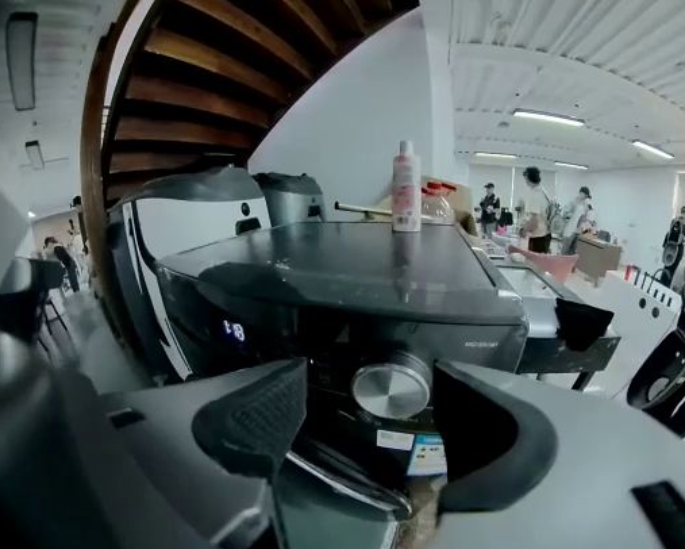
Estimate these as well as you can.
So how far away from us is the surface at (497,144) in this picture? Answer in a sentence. It's about 3.47m away.
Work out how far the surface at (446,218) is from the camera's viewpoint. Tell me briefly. Maybe 0.81m.
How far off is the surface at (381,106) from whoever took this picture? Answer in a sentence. I'd estimate 1.23m.
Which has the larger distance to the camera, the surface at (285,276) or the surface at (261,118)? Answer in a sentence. The surface at (261,118) is the more distant one.
